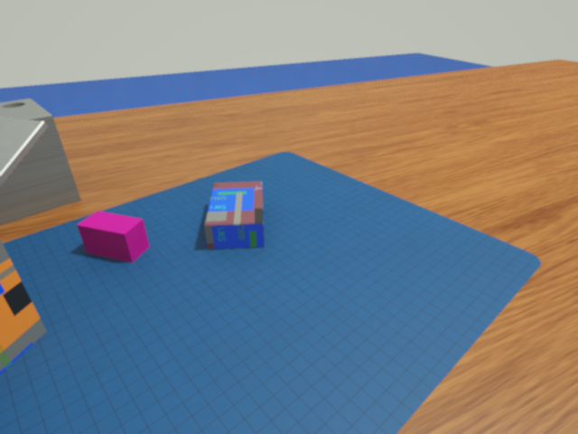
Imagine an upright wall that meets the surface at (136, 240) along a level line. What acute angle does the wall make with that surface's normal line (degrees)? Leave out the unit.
90
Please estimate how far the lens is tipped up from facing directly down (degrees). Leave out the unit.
58
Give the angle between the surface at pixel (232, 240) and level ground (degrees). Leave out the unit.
90
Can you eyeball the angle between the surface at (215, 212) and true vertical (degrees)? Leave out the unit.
90
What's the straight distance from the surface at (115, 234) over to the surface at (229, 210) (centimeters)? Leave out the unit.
7.7
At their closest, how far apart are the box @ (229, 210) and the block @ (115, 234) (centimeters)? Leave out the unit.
4.2
